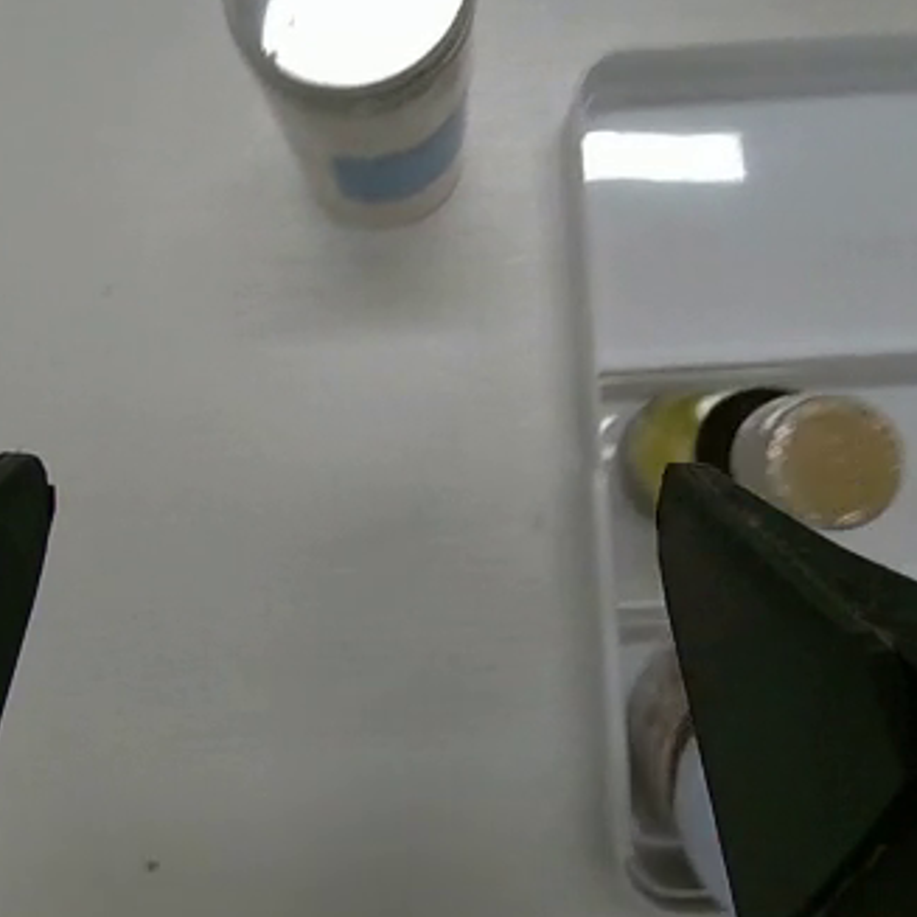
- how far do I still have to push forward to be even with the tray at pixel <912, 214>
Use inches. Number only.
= 7.7
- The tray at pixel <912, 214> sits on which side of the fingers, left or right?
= right
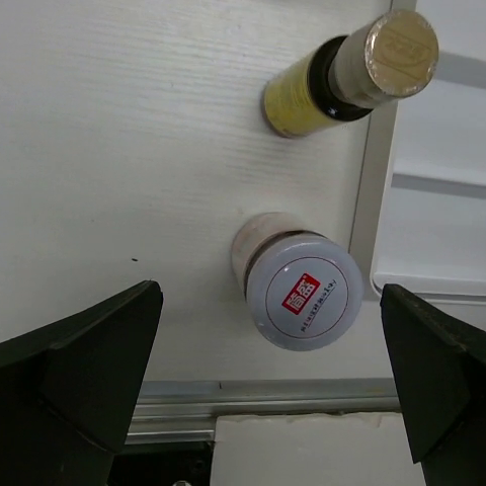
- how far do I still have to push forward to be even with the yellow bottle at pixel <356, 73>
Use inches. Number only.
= 1.9
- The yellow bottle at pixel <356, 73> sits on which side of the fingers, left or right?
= right
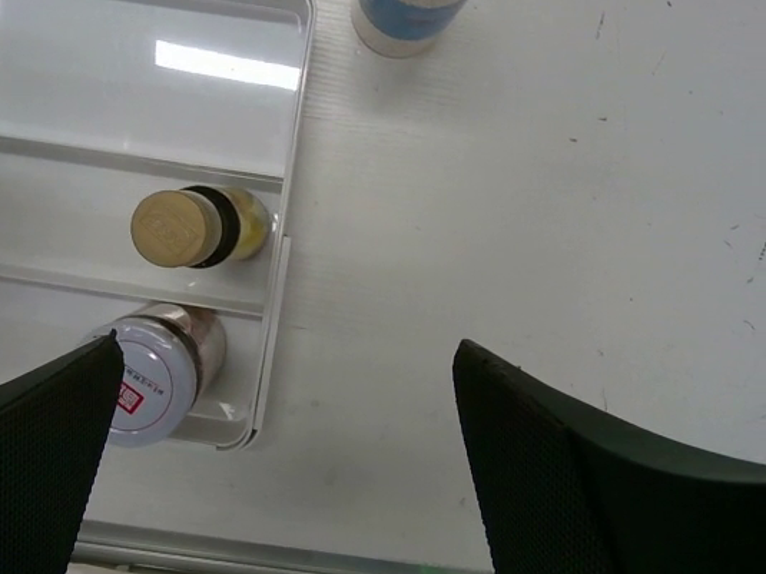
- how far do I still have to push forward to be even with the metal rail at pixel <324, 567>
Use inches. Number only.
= 0.6
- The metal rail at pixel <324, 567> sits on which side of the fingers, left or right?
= right
